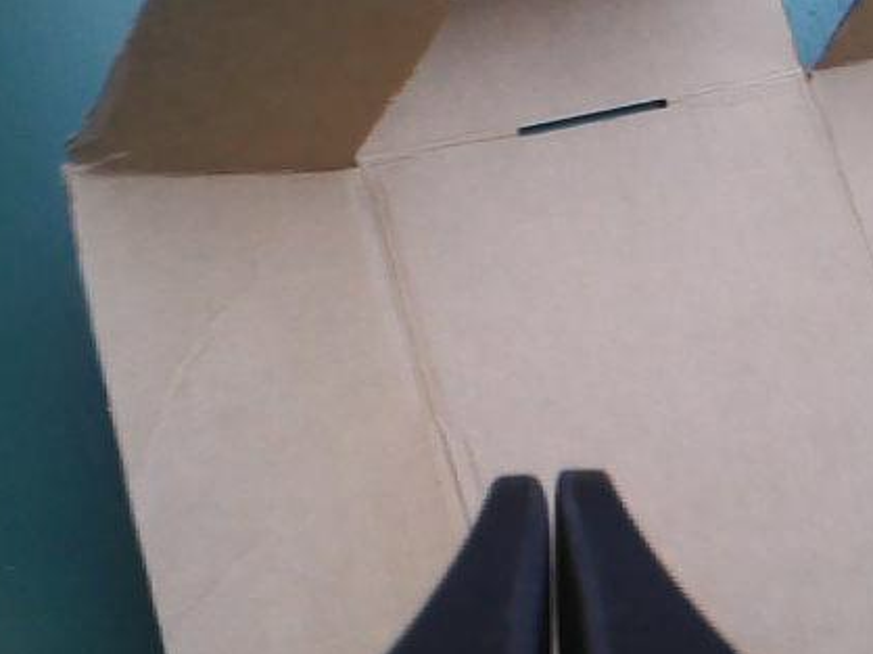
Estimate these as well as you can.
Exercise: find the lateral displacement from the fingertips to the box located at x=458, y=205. Left: 3 cm.
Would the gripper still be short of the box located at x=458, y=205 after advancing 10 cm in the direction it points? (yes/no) Yes.
